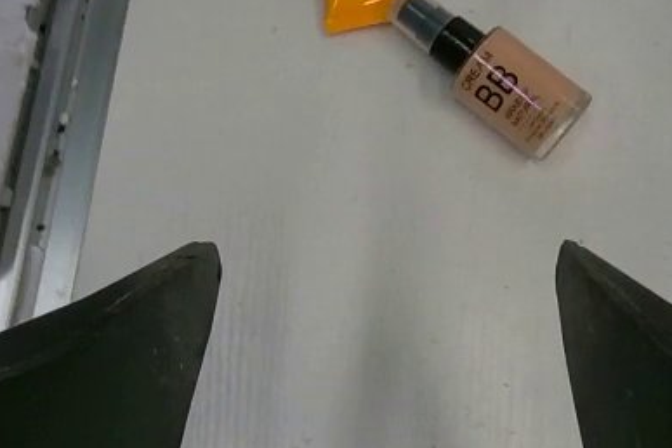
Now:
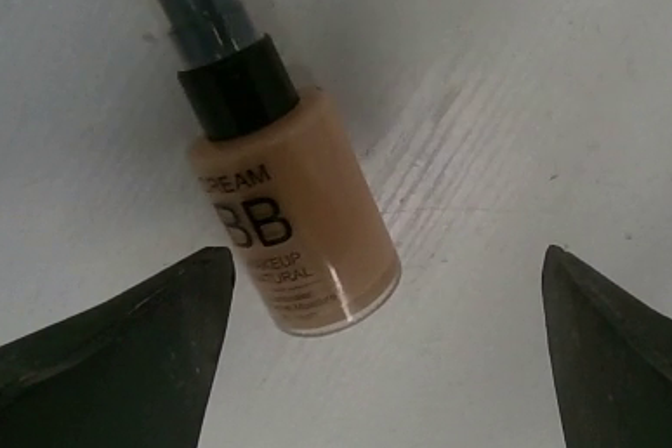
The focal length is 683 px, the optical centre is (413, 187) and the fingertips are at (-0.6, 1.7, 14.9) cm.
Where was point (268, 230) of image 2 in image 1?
[491, 101]
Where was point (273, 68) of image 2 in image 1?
[467, 25]
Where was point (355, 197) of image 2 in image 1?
[536, 61]
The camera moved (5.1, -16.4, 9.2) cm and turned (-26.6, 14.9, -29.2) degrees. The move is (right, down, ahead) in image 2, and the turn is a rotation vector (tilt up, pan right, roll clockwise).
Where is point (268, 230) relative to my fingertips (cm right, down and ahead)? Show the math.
In image 1: (491, 101)
Lens distortion: small
Corrected for the turn = (491, 101) rotated by (26.6, -14.9, 29.2) degrees = (443, -240)
Parallax in y = -240 - 230 = -470 px
Pixels from centre = -240 - 187 = -427 px
Depth = (focal length * move down - pixels from centre * move ahead) / parallax = (683 * (-16.4) - (-427) * 9.2) / (-470) = (-11201.2 - (-3928.4)) / (-470) = -7272.8 / (-470) = 15.5 cm
Right of the camera = (x - centre x) * depth / focal length = (268 - 413) * 15.5 / 683 = -3.3 cm
Down from the camera = (y - centre y) * depth / focal length = (230 - 187) * 15.5 / 683 = 1.0 cm
Offset = (right, down, depth) - fingertips = (-3.3, 1.0, 15.5) - (-0.6, 1.7, 14.9) = (-2.7, -0.7, 0.6) cm
Between the fingers? maybe
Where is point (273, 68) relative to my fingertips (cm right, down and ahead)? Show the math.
In image 1: (467, 25)
Lens distortion: small
Corrected for the turn = (467, 25) rotated by (26.6, -14.9, 29.2) degrees = (469, -353)
Parallax in y = -353 - 68 = -421 px
Pixels from centre = -353 - 187 = -540 px
Depth = (focal length * move down - pixels from centre * move ahead) / parallax = (683 * (-16.4) - (-540) * 9.2) / (-421) = (-11201.2 - (-4968)) / (-421) = -6233.2 / (-421) = 14.8 cm
Right of the camera = (x - centre x) * depth / focal length = (273 - 413) * 14.8 / 683 = -3.0 cm
Down from the camera = (y - centre y) * depth / focal length = (68 - 187) * 14.8 / 683 = -2.6 cm
Offset = (right, down, depth) - fingertips = (-3.0, -2.6, 14.8) - (-0.6, 1.7, 14.9) = (-2.4, -4.3, -0.1) cm
Between the fingers? no
